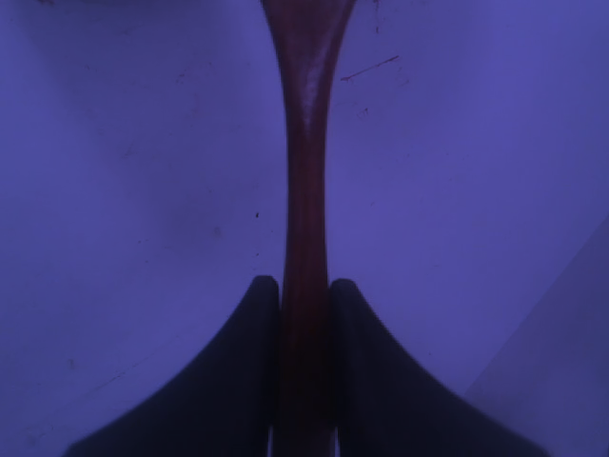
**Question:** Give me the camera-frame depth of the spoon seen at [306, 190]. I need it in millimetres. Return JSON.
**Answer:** {"estimate_mm": 103}

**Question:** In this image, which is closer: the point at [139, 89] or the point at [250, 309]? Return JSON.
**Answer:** {"estimate": "point at [250, 309]"}

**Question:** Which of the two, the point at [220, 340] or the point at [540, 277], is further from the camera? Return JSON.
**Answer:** {"estimate": "point at [540, 277]"}

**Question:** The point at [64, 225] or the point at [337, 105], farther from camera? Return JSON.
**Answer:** {"estimate": "point at [337, 105]"}

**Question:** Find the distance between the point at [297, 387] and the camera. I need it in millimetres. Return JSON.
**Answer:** {"estimate_mm": 99}

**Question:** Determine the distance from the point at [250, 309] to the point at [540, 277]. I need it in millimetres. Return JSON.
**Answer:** {"estimate_mm": 523}

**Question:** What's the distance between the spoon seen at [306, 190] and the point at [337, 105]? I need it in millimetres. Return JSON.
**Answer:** {"estimate_mm": 164}

